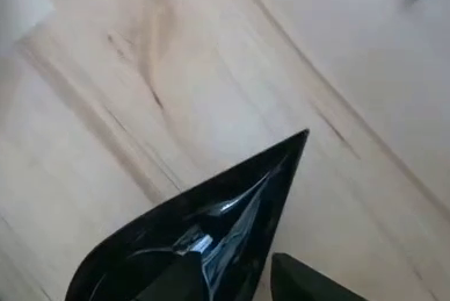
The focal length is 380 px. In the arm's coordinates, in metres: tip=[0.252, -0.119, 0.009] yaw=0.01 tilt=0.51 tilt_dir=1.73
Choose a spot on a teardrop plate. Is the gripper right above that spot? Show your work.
Teardrop plate: at (176, 229)
Going straight down, the gripper lands at: (236, 267)
Gap right in the picture ~ -0.019 m
Gap up in the picture ~ 0.011 m
Picture right, in the arm's axes = (cos(yaw), sin(yaw)) = (cos(0.01), sin(0.01)) = (1.000, 0.010)
Picture up, in the arm's axes = (-sin(yaw), cos(yaw)) = (-0.010, 1.000)
Move = gap right * picture right + gap up * picture up = -0.019 * (1.000, 0.010) + 0.011 * (-0.010, 1.000) = (-0.019, 0.011) m
Target = tip + move = (0.252, -0.119) + (-0.019, 0.011) = (0.233, -0.108) m
Distance to move = sqrt((-0.019)**2 + 0.011**2) = 0.022 m
Lined up (within 0.02 m)? 0.022 >= 0.02, so no
